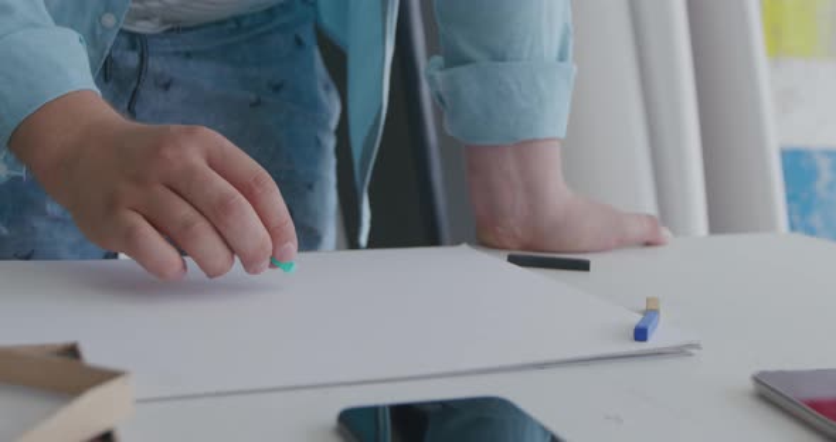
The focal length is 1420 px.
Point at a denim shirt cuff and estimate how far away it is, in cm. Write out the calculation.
Pixel: (503, 99)
Opposite edges: (434, 97), (570, 101)
Apparent size = √((570 − 434)² + (101 − 97)²) = 136 px
Real size ≈ 12.5 cm
Distance from the camera = focal length × real size ÷ apparent size = 1420 × 12.5 ÷ 136 = 130.5 cm
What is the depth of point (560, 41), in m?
1.343
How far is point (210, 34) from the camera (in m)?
1.456
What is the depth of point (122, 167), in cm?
98.8
